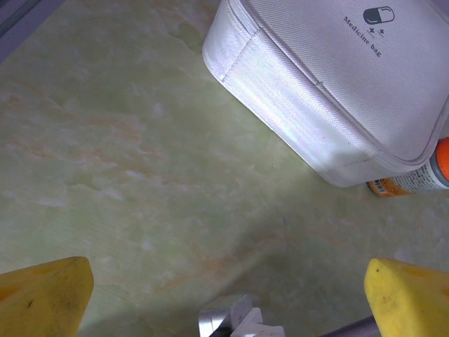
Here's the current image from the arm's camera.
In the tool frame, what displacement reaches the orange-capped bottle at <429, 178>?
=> 209 millimeters right, 75 millimeters down, 178 millimeters forward
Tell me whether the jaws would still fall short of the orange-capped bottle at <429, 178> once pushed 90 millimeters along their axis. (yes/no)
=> yes
